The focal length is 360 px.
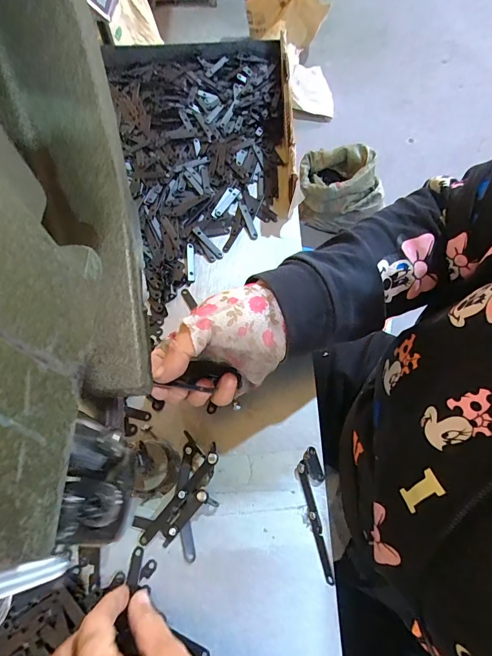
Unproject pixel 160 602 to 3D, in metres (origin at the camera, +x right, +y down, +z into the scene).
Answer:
(-0.065, 0.209, 0.275)

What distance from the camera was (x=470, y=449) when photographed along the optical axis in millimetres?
236

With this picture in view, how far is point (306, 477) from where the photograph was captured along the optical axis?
307 mm

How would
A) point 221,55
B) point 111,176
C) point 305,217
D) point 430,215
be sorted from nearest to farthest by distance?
point 111,176 < point 430,215 < point 221,55 < point 305,217

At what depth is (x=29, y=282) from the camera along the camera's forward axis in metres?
0.089

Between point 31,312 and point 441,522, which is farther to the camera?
point 441,522

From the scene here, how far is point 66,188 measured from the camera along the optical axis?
142 millimetres

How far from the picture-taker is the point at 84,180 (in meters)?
0.140

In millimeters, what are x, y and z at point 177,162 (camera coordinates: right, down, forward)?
(-89, -215, 471)

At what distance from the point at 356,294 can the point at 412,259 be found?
0.197 ft

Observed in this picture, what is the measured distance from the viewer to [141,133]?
491 mm

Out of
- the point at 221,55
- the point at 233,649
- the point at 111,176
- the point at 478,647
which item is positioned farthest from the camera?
the point at 221,55

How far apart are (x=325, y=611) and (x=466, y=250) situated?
30.2 cm

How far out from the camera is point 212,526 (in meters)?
0.296

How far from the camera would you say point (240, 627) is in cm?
26.9

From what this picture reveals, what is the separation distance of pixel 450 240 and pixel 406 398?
0.137 meters

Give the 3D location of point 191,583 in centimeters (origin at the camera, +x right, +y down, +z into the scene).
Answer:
(-4.2, 19.8, 28.0)

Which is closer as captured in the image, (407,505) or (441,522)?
(441,522)

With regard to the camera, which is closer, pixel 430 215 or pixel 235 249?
pixel 430 215

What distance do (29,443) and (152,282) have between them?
1.058ft

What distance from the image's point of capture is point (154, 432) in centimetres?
33.0

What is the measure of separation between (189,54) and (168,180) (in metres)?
0.240

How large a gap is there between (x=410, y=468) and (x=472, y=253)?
179 millimetres
